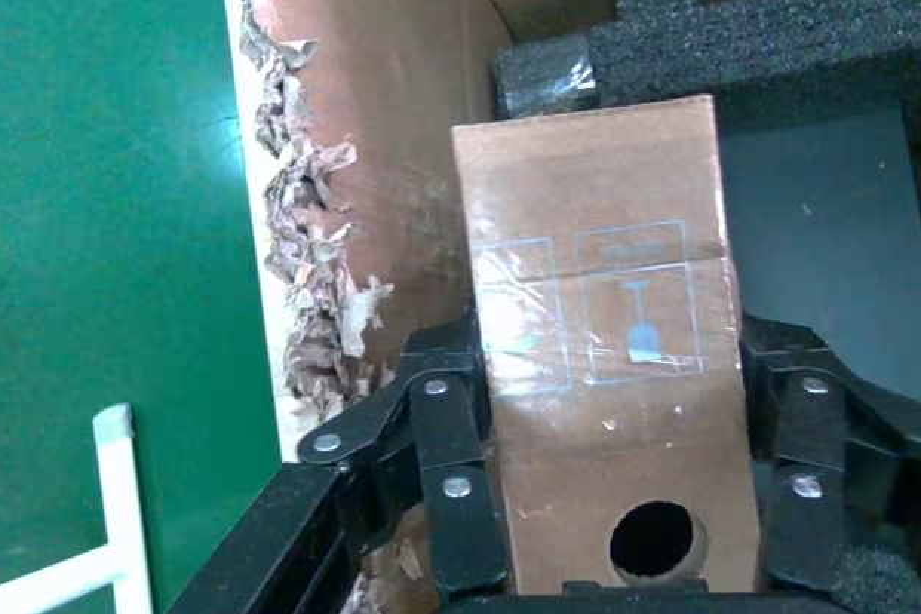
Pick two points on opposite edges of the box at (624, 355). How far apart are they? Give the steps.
Physical size ≈ 5.3 cm
Opposite edges: (490, 372), (736, 342)
Apparent size = √((736 - 490)² + (372 - 342)²) = 248 px
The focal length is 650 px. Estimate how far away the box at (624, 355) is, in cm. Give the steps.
Depth = focal length · physical size / apparent size = 650 · 5.3 / 248 = 13.9 cm
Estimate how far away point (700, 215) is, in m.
0.137
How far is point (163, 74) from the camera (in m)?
0.390
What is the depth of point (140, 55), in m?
0.392
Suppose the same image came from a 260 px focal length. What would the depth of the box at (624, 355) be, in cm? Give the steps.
Depth = focal length · physical size / apparent size = 260 · 5.3 / 248 = 5.6 cm
